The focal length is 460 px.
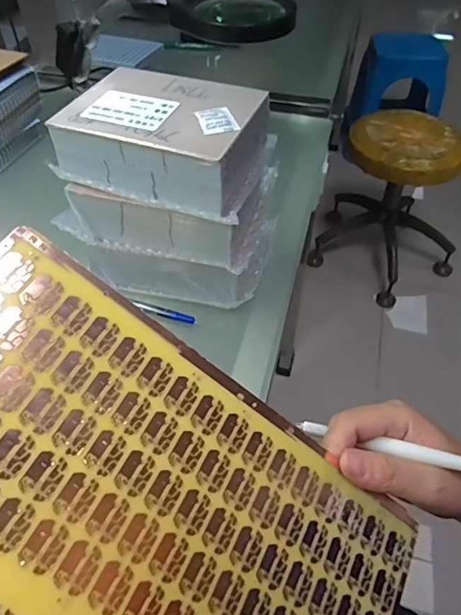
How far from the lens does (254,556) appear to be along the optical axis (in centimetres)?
23.9

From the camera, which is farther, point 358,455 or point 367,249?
point 367,249

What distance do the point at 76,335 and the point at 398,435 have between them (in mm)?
197

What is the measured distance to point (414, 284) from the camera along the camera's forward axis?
1.532 m

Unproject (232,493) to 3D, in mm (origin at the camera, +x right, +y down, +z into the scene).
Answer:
(1, 93, 241)

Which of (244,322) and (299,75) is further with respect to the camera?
(299,75)

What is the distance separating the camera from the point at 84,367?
8.83 inches

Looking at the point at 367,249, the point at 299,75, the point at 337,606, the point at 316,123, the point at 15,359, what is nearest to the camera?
the point at 15,359

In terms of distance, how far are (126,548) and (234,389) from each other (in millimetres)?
89

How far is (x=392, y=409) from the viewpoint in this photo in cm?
29.2

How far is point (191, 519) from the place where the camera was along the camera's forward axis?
0.752 ft

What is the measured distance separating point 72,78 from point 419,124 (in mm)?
904

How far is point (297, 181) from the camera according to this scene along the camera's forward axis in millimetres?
603

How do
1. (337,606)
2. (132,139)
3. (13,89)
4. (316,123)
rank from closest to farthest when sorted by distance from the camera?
(337,606) < (132,139) < (13,89) < (316,123)

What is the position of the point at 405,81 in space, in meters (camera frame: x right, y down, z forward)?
(0.703, -0.905, 1.797)

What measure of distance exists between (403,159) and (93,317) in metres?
1.094

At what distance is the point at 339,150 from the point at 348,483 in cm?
171.9

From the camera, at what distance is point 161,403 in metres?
0.236

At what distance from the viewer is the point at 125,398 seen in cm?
22.9

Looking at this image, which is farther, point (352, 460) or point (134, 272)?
point (134, 272)

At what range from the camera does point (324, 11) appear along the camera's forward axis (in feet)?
3.855

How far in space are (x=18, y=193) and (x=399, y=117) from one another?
102.1 centimetres

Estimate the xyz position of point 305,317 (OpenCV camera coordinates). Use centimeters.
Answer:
(21.7, 2.7, 135.0)
